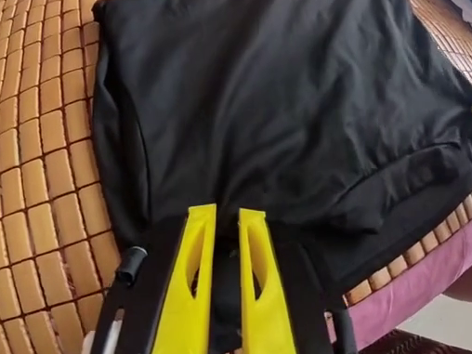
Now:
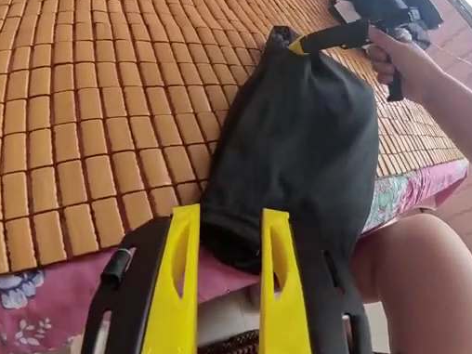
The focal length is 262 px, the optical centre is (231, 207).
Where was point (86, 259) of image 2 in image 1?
hidden
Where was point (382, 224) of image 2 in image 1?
out of view
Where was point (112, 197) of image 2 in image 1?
hidden
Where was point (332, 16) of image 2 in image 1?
out of view
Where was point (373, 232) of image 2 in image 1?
out of view
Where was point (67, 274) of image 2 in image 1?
out of view
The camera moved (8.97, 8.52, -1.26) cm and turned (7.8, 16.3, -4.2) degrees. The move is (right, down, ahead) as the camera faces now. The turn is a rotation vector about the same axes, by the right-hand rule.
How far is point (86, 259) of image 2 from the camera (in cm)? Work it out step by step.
Same point in image 1: hidden, so can't triangulate
Depth by eye: about 18.2 cm
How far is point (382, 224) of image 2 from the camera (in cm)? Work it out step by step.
Same point in image 1: out of view, so can't triangulate
Depth by eye: about 42.1 cm
